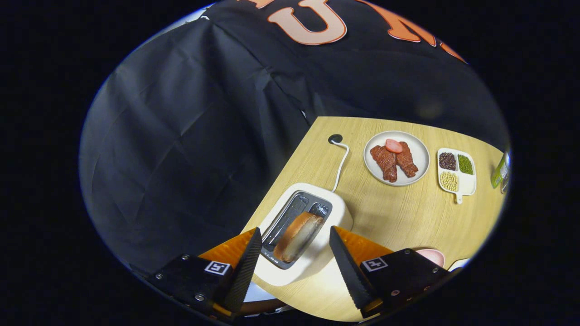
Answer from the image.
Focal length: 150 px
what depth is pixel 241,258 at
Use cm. Approximately 8.0 centimetres.
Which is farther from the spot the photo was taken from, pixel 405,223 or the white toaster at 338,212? The more distant is pixel 405,223.
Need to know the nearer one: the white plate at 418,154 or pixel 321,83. The white plate at 418,154, it seems.
